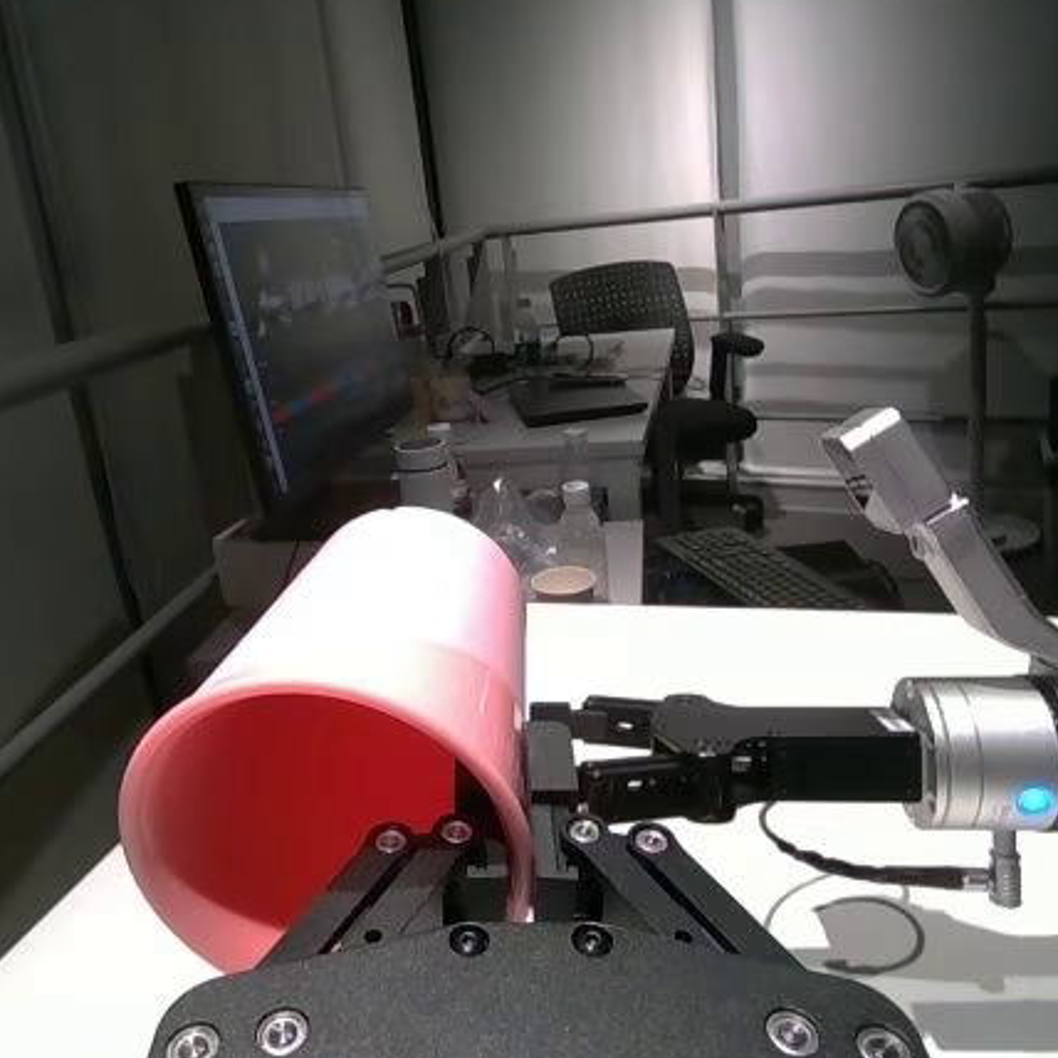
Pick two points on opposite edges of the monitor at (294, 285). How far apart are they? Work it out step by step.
Real size: about 36.5 cm
Opposite edges: (269, 188), (342, 465)
Apparent size = sqrt((342 - 269)^2 + (465 - 188)^2) = 286 px
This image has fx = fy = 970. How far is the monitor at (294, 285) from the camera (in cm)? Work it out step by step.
Distance = focal length * real size / apparent size = 970 * 36.5 / 286 = 123.8 cm
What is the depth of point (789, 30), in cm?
284.0
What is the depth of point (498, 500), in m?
1.271
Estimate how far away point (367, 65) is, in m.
2.841
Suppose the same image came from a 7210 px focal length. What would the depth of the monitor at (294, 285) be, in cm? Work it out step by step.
Distance = focal length * real size / apparent size = 7210 * 36.5 / 286 = 920.2 cm
